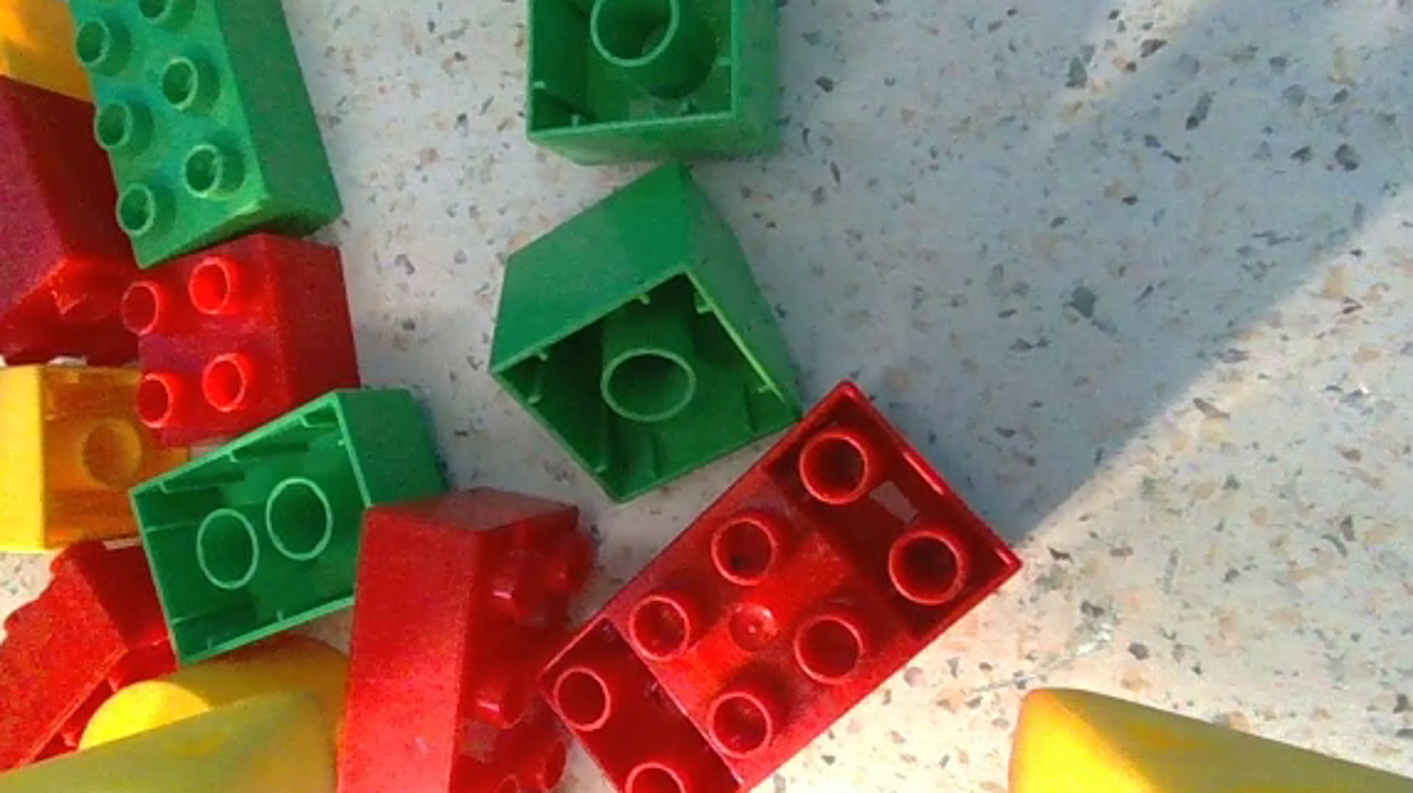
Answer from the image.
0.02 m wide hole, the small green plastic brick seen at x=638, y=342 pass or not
No

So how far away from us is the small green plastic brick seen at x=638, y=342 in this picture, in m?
0.130 m

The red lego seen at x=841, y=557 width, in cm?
3.1 cm

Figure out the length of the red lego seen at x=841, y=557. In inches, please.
2.4 in

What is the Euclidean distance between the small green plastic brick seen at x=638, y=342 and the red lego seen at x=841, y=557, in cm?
3.8 cm

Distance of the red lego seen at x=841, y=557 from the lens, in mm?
123 mm

